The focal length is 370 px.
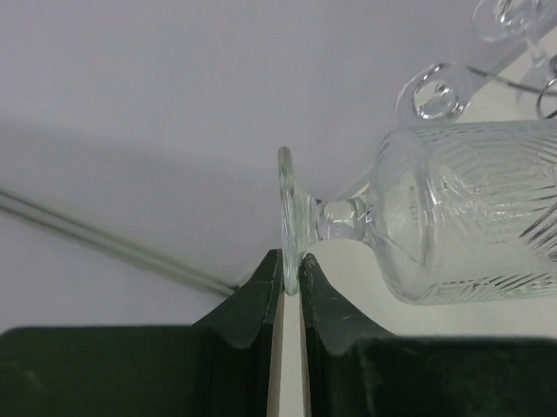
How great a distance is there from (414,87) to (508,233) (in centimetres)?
26.0

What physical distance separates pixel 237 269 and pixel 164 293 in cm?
18.5

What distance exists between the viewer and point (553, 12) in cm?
65.9

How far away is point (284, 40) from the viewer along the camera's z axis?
0.57 m

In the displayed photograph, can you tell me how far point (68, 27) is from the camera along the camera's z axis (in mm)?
484

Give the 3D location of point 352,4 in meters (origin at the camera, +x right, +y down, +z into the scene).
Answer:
(0.112, -0.309, 0.560)

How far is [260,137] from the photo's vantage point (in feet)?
2.18

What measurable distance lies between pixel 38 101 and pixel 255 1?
0.34 meters

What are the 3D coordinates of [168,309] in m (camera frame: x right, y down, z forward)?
(-0.214, 0.196, 0.724)

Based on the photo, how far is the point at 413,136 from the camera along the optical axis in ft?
0.40

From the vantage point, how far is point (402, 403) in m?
0.03

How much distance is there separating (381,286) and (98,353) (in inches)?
25.78

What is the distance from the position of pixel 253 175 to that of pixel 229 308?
0.63 meters

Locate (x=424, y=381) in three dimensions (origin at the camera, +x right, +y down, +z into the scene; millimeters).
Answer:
(12, 14, 30)

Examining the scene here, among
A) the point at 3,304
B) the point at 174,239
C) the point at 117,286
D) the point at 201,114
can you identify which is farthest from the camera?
the point at 174,239

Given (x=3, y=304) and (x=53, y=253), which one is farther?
(x=53, y=253)

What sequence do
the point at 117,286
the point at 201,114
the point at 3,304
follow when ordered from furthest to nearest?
1. the point at 117,286
2. the point at 201,114
3. the point at 3,304

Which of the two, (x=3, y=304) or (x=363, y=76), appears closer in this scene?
(x=3, y=304)

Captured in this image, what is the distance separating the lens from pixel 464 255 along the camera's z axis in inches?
4.42

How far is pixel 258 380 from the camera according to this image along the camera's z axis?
69mm

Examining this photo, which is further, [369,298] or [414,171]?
[369,298]

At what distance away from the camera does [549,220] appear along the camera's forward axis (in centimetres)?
11.2

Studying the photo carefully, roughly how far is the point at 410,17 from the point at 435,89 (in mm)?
352
